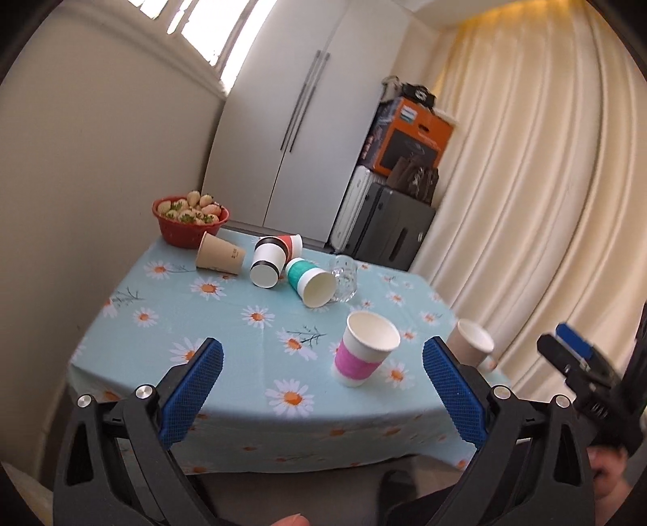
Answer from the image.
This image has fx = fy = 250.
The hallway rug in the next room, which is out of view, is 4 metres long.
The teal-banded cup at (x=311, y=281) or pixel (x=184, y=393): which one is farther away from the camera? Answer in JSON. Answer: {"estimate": "teal-banded cup at (x=311, y=281)"}
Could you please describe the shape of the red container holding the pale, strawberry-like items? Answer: Round bowl shape
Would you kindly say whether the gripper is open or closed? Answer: The gripper is open.
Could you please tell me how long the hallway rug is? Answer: 4 metres
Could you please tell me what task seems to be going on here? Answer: Picking up or tidying cups
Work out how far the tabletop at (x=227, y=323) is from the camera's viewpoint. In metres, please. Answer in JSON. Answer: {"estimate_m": 0.350}
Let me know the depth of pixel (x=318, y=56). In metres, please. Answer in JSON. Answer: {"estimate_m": 1.222}
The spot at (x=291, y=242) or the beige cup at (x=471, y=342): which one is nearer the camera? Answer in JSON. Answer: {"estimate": "beige cup"}
